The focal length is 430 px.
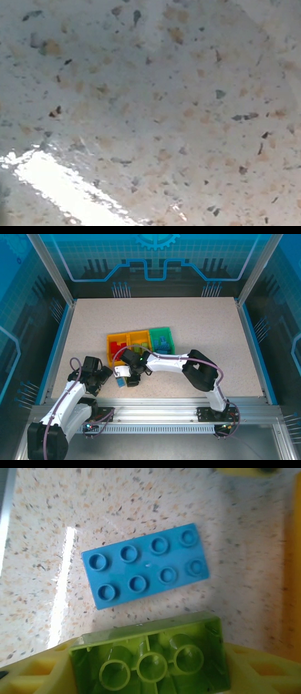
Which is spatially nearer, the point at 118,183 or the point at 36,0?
the point at 36,0

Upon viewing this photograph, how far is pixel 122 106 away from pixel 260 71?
0.04 meters

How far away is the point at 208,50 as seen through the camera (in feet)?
0.32

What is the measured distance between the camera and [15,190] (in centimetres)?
10.3

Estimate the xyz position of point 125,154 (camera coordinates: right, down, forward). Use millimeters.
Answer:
(-6, 10, 106)

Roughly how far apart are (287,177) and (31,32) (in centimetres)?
7.8

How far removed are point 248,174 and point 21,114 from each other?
6.0cm

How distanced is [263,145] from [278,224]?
0.03m

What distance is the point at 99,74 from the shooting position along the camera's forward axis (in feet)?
0.32

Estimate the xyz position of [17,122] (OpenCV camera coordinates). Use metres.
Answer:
(-0.028, 0.002, 0.097)

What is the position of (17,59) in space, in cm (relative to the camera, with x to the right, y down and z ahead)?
(-2.7, -1.1, 9.1)

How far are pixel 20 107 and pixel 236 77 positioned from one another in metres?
0.05

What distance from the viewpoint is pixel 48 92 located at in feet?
0.31

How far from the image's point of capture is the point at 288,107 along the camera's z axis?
0.360 feet

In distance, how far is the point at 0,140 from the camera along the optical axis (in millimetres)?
98

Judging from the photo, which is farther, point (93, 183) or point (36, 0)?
point (93, 183)

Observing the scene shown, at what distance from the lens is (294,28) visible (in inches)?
3.97

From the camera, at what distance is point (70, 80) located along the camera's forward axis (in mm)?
95

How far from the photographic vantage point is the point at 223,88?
0.10m

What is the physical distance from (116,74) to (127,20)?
0.01 metres
